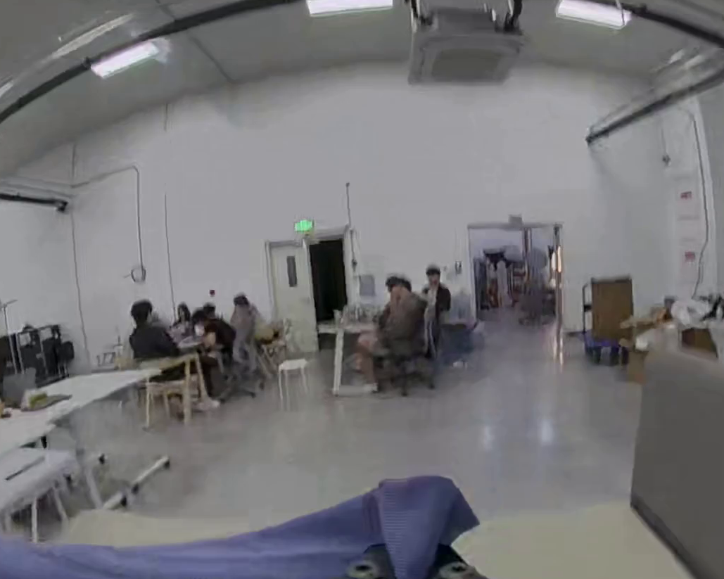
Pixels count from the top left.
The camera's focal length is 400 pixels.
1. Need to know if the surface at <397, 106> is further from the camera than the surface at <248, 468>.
Yes
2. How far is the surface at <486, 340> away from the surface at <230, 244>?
~4.79 m
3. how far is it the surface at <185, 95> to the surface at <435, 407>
~7.41 m
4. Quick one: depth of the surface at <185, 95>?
~7.03 m
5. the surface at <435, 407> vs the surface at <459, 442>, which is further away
The surface at <435, 407>
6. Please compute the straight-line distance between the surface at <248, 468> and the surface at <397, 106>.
~6.33 m
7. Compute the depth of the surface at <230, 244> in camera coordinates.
~7.05 m
